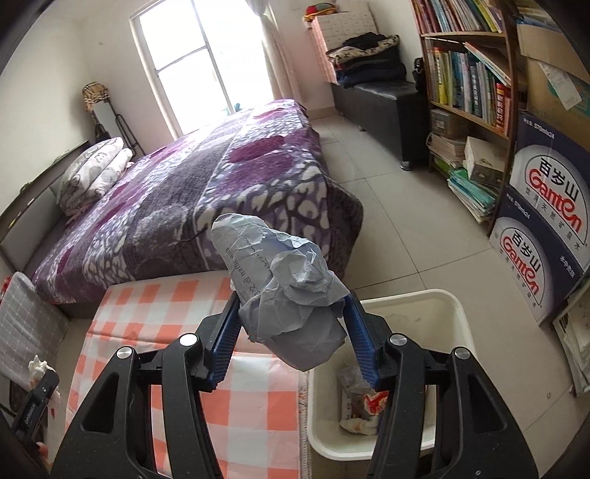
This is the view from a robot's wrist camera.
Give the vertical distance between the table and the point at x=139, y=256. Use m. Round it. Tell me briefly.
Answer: Its height is 0.05 meters.
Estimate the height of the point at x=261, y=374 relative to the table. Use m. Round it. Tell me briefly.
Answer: Its height is 0.00 meters.
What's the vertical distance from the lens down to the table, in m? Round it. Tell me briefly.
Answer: The camera is at 0.30 meters.
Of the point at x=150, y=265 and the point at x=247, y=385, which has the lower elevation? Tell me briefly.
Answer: The point at x=247, y=385 is lower.
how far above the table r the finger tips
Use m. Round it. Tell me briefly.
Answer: The tips are 0.19 meters up.
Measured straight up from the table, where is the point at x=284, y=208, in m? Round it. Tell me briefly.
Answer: It's 0.07 meters up.
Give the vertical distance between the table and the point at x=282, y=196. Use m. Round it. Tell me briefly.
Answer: Its height is 0.09 meters.
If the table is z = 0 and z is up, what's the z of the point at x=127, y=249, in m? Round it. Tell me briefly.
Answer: It's 0.07 meters up.
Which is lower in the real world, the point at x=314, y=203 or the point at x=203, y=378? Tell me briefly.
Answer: The point at x=314, y=203 is lower.
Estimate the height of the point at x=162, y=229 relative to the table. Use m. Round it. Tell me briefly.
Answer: Its height is 0.08 meters.
